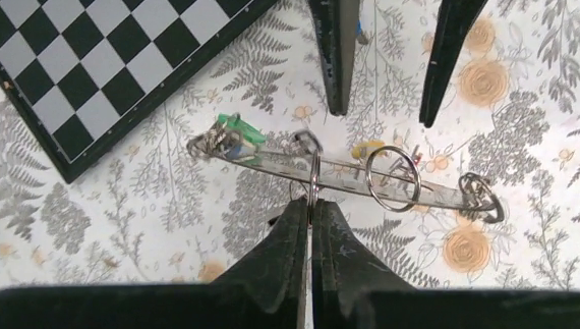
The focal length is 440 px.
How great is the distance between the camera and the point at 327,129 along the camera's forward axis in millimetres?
403

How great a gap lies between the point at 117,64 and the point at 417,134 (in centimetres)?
29.2

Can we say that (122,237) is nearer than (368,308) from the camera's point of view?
No

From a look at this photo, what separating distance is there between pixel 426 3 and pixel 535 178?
18.0cm

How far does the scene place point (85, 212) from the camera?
0.470 metres

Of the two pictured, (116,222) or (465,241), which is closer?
(465,241)

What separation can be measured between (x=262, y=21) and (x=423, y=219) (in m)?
0.237

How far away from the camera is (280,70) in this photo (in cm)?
41.2

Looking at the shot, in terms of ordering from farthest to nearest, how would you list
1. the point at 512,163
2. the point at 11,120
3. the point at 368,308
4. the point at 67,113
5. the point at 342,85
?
the point at 11,120
the point at 67,113
the point at 512,163
the point at 342,85
the point at 368,308

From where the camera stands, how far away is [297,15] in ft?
1.329

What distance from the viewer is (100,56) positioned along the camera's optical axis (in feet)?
1.427

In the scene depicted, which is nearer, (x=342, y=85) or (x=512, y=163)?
(x=342, y=85)

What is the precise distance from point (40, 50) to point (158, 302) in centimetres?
49.8

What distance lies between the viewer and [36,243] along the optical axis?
0.487m

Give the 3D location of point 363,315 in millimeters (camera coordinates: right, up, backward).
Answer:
(6, -11, -32)

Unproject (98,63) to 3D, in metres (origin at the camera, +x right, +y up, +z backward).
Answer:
(-0.185, 0.098, -0.436)

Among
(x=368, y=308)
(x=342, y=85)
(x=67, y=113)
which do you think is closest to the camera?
(x=368, y=308)

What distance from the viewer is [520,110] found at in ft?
1.180

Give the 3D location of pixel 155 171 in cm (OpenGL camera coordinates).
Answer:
(-13.3, -0.7, -44.8)

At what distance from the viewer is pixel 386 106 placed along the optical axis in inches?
15.30

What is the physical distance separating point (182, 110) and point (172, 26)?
0.079 meters

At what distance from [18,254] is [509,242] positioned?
499mm

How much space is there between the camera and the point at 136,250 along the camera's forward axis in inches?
17.97
